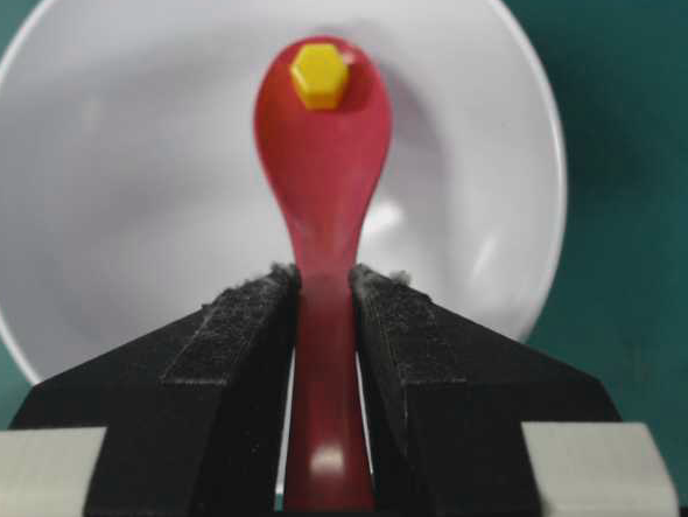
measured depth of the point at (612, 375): 253 millimetres
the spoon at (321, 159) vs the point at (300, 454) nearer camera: The point at (300, 454)
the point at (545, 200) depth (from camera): 198 millimetres
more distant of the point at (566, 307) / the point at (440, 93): The point at (566, 307)
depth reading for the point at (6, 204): 211 millimetres
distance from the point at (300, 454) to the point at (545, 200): 99 millimetres
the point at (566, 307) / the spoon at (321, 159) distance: 112 millimetres
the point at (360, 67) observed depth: 200 millimetres
